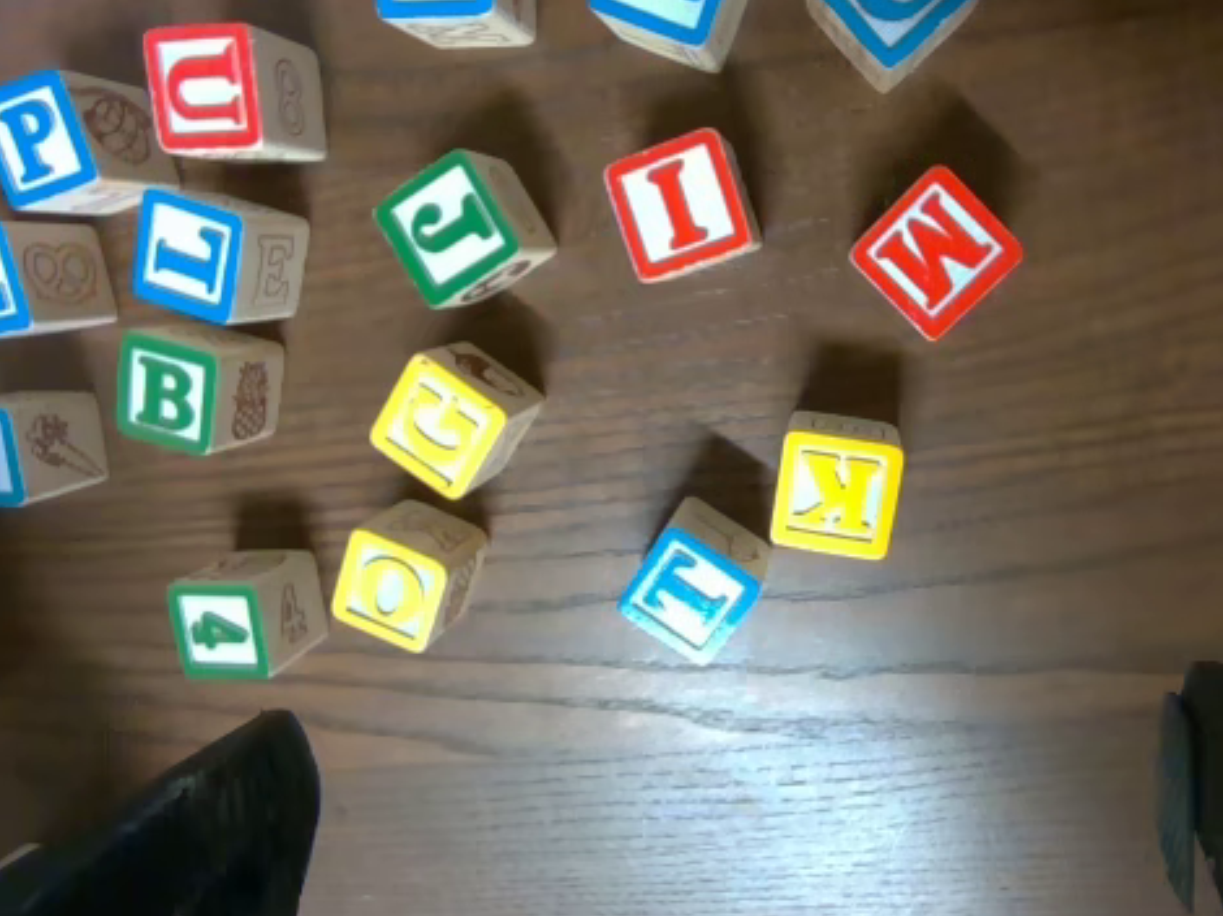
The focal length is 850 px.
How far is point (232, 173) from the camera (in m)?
0.249
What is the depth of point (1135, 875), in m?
0.258
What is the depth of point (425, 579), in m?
0.236
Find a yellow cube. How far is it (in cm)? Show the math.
Location: (844, 456)
Edges: (829, 551), (849, 420)
Apparent size = √((849 − 829)² + (551 − 420)²) = 133 px
Actual size ≈ 3.4 cm
Distance = focal length × actual size ÷ apparent size = 850 × 3.4 ÷ 133 = 21.7 cm
